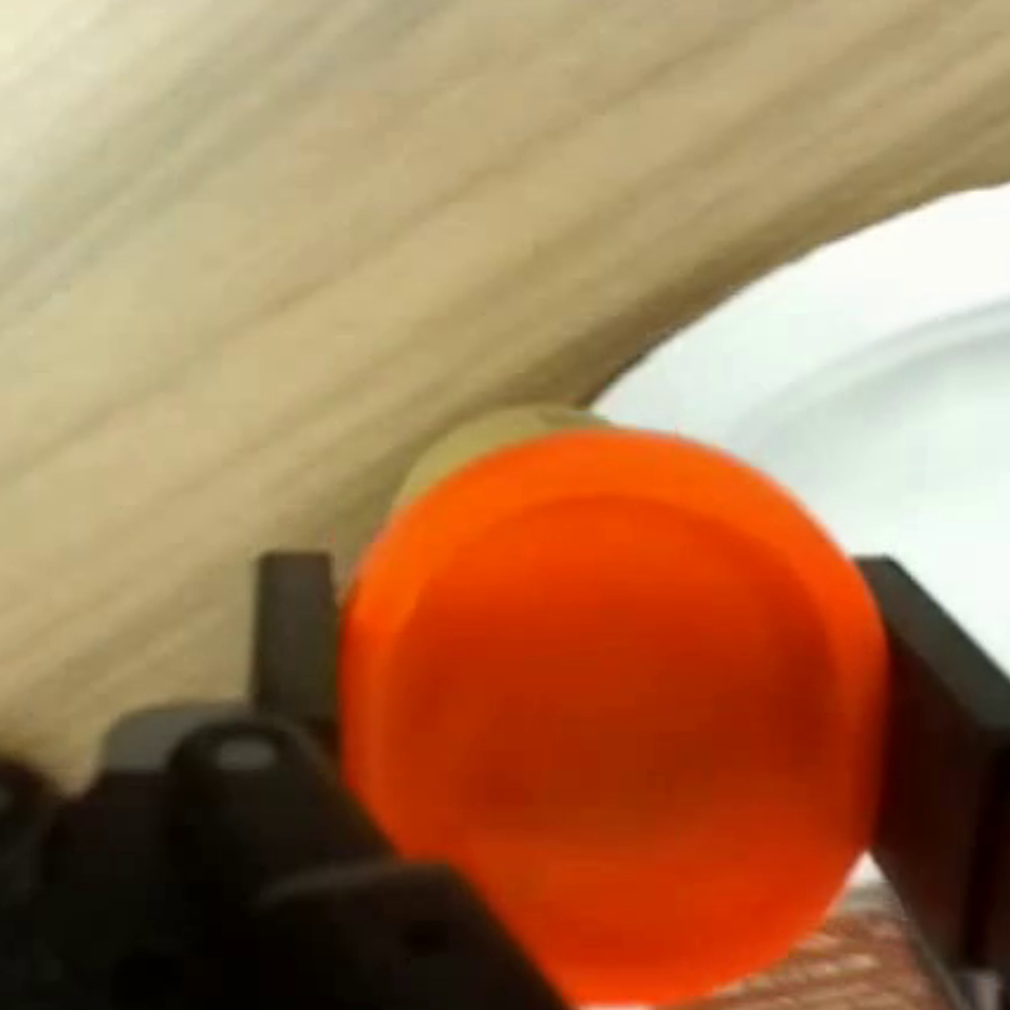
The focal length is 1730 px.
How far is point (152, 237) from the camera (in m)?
0.256
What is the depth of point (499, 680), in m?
0.150
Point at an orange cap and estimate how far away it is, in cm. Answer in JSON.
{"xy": [610, 614], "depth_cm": 14.9}
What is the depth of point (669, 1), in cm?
24.4
